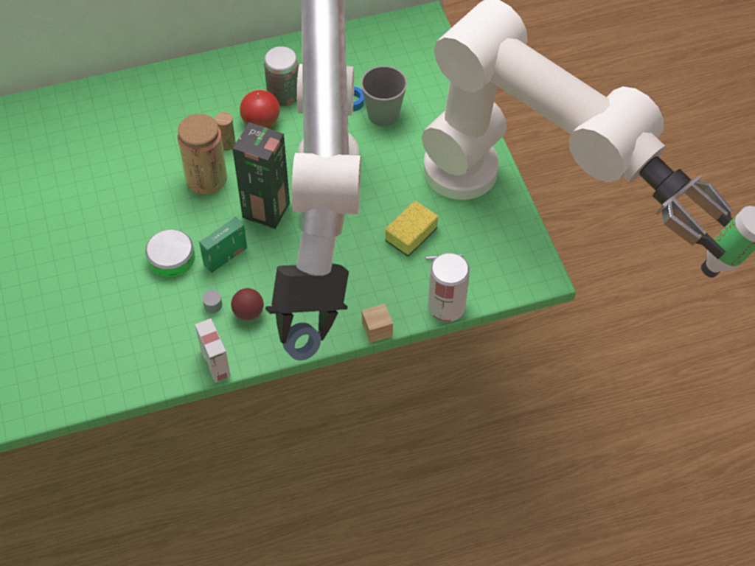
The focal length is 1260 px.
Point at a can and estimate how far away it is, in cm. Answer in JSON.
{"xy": [169, 253], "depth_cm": 220.9}
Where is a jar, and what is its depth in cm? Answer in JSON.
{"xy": [282, 74], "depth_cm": 236.8}
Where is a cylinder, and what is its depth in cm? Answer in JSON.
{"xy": [226, 130], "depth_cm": 233.2}
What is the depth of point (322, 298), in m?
1.879
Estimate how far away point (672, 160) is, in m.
3.211
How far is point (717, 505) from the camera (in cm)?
269.1
